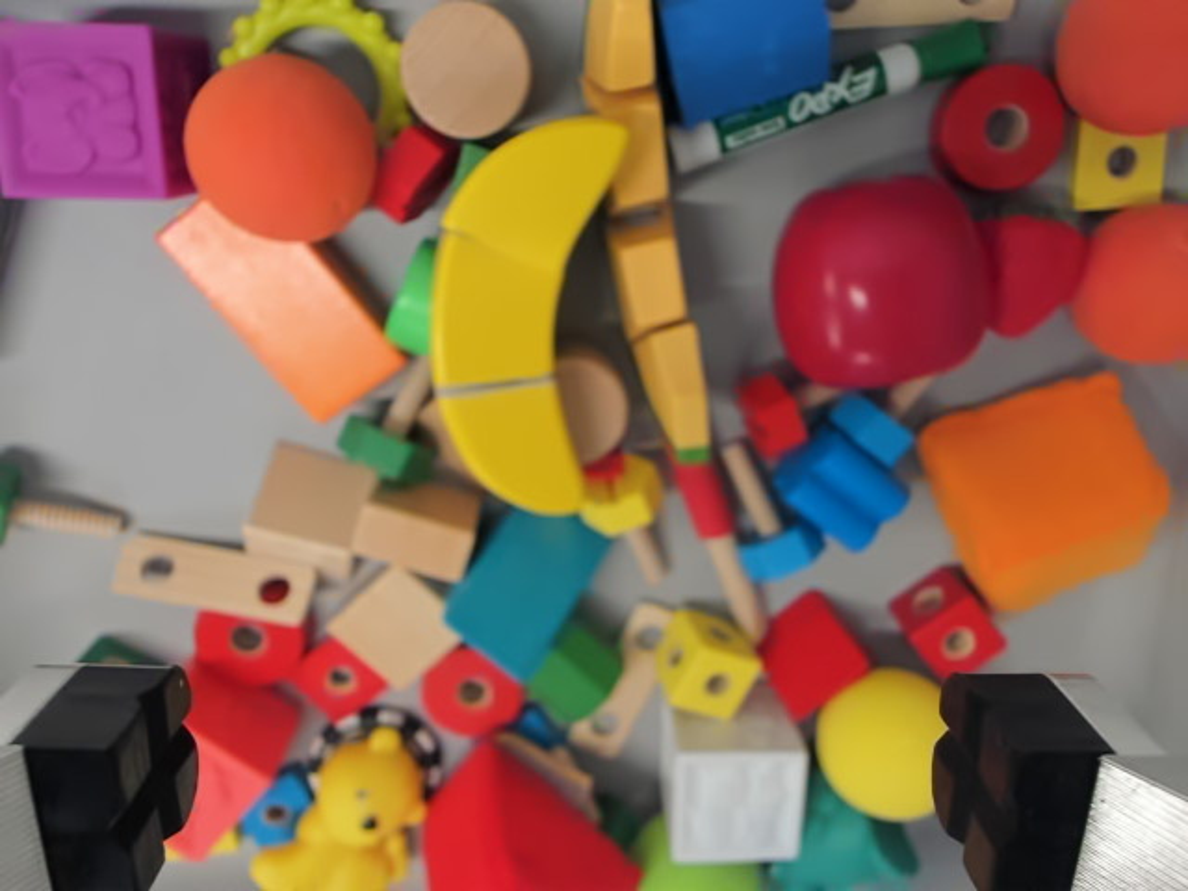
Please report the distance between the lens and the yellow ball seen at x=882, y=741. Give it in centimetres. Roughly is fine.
39 centimetres
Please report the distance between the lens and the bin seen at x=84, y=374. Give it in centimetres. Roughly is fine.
38 centimetres
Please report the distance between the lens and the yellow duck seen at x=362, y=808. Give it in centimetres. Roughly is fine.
41 centimetres
